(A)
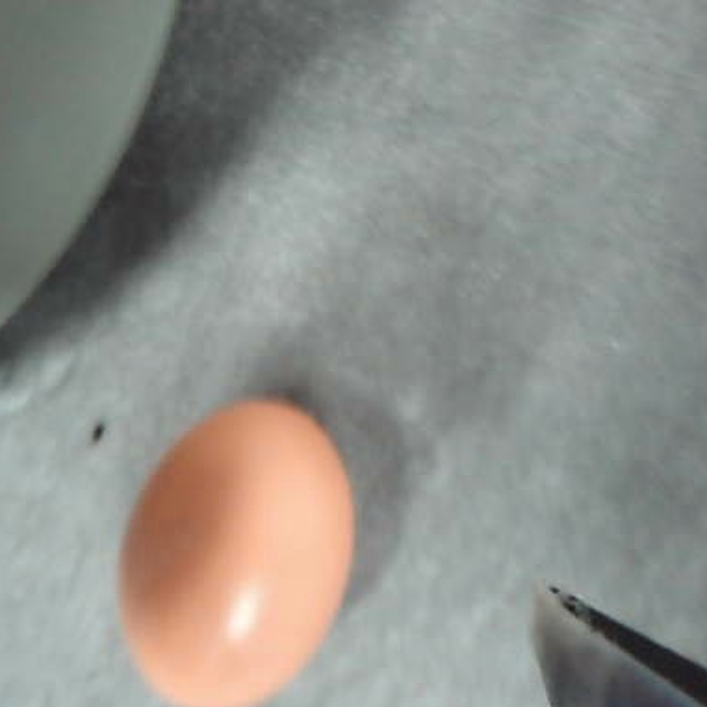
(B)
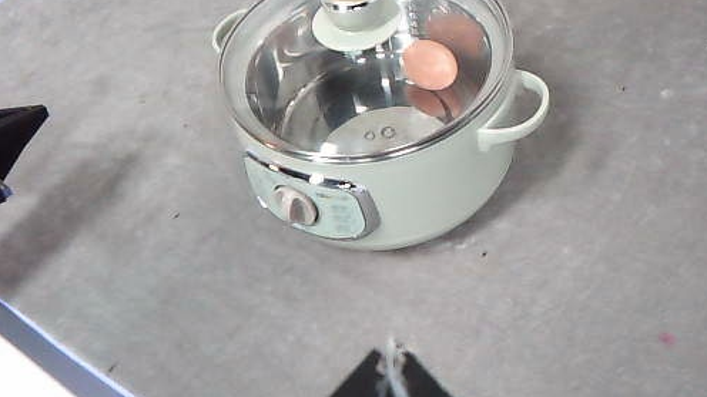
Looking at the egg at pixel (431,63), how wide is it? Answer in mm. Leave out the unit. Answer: 51
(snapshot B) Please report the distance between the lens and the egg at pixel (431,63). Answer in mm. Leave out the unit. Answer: 588
